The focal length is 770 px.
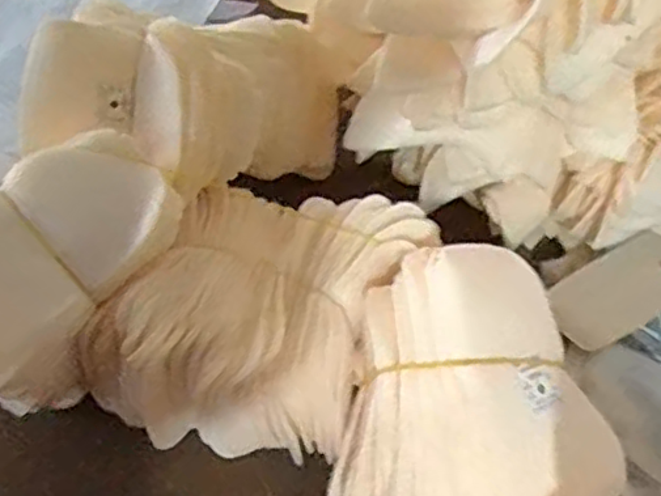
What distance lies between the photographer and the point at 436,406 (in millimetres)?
373

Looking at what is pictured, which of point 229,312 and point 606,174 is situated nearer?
point 229,312

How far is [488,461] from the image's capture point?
14.34 inches

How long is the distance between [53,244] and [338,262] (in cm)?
15.1

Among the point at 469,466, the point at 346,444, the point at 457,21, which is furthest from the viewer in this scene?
the point at 457,21

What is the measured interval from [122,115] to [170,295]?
0.409ft

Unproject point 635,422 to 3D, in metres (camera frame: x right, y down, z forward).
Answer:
(0.174, 0.100, 0.458)

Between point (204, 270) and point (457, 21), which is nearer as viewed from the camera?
point (204, 270)

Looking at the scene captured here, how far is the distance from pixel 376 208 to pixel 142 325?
0.145 meters

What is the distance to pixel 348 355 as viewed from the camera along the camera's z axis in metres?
0.405

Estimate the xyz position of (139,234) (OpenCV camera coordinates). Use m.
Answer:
(-0.096, -0.007, 0.383)

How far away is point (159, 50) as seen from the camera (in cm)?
43.0

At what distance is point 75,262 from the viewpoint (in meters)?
0.380

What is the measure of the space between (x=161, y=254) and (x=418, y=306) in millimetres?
139

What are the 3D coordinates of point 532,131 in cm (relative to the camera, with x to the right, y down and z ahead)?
(13.0, -7.5, 51.3)

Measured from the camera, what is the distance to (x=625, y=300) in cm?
48.7

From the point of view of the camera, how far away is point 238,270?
16.28 inches

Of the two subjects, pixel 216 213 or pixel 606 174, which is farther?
pixel 606 174

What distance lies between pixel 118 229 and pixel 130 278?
0.099 feet

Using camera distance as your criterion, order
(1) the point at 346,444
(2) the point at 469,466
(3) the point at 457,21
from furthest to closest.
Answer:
1. (3) the point at 457,21
2. (1) the point at 346,444
3. (2) the point at 469,466

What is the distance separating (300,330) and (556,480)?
141mm

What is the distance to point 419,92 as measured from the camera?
19.40 inches

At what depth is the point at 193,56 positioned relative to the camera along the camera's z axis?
41.9cm
